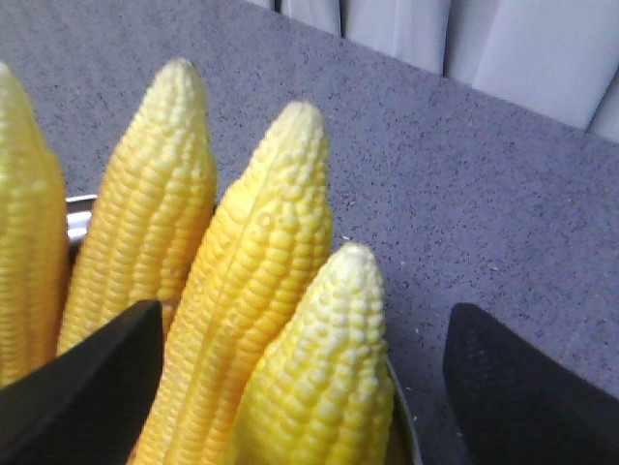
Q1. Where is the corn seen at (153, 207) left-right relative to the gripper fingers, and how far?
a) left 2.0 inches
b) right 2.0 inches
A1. a

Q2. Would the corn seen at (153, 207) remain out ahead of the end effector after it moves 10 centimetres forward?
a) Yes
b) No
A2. b

